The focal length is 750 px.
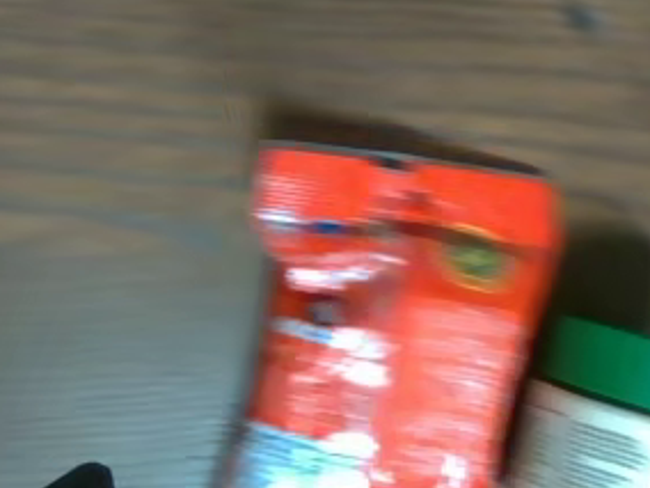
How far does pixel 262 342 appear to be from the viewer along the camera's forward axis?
28.6 centimetres

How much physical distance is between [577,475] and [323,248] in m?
0.115

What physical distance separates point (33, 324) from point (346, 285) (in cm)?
11.5

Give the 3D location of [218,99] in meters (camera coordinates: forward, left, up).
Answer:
(0.279, 0.039, 0.053)

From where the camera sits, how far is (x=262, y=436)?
0.263m

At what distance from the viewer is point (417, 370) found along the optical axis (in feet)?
0.846

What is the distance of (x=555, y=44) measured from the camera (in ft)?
0.962

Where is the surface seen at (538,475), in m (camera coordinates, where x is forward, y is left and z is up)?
(0.254, -0.075, -0.080)

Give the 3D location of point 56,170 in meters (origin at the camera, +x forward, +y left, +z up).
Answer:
(0.274, 0.096, 0.026)

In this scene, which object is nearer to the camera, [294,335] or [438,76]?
[294,335]

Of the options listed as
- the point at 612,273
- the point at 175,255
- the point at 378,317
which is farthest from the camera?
the point at 612,273

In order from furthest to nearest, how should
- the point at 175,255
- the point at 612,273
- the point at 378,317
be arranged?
the point at 612,273 > the point at 175,255 > the point at 378,317

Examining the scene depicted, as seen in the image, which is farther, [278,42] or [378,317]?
[278,42]

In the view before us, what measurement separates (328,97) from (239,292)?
8.1cm

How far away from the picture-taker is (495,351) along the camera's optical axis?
264 mm

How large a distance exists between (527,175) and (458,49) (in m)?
0.056

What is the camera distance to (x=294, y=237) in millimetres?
262

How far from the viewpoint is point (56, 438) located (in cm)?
27.9

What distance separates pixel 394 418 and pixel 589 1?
183mm

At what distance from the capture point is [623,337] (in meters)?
0.244

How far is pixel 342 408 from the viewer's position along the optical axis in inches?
10.14

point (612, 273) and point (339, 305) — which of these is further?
point (612, 273)

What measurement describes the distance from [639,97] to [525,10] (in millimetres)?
60
